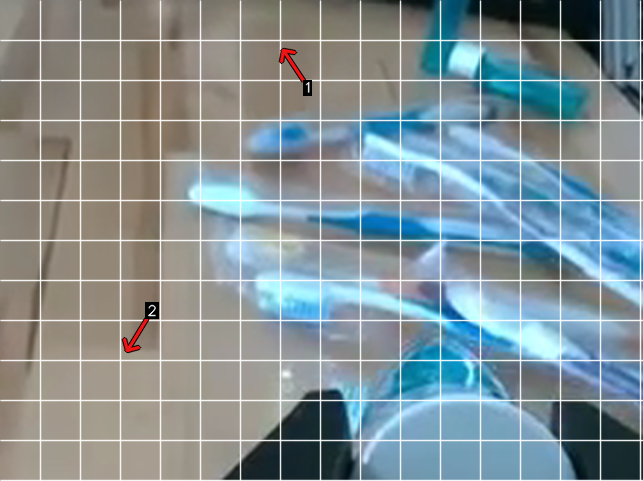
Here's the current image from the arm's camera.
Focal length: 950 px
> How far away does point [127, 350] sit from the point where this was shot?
Approx. 11.5 inches.
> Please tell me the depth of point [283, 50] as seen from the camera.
Approx. 18.5 inches.
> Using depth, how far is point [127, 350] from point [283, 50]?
Approx. 8.7 inches.
